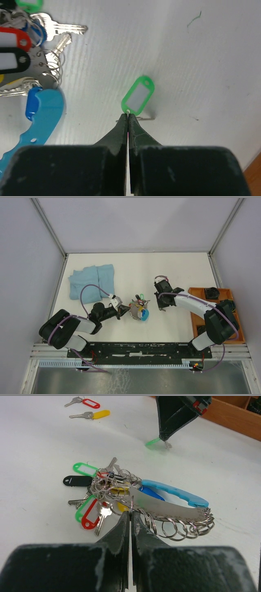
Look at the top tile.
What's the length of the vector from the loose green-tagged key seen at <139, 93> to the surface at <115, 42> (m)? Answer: Roughly 0.06 m in a straight line.
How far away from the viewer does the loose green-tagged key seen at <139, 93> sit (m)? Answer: Maybe 0.17 m.
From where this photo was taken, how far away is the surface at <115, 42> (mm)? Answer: The depth is 157 mm.
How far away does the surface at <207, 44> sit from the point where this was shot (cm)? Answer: The surface at <207, 44> sits about 16 cm away.
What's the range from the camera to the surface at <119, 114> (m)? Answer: 0.19 m or so.
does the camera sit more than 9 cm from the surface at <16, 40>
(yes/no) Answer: yes
